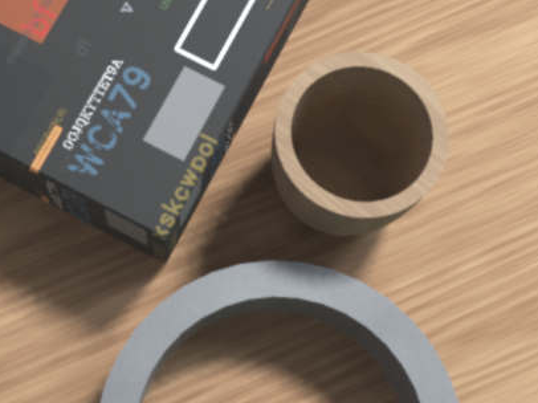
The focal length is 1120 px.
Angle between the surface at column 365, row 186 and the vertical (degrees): 90
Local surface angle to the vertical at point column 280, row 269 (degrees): 90
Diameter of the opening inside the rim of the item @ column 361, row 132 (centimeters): 3.7
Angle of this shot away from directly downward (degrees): 15
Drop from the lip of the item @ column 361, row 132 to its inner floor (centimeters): 4.1
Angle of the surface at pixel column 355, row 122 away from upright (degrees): 13
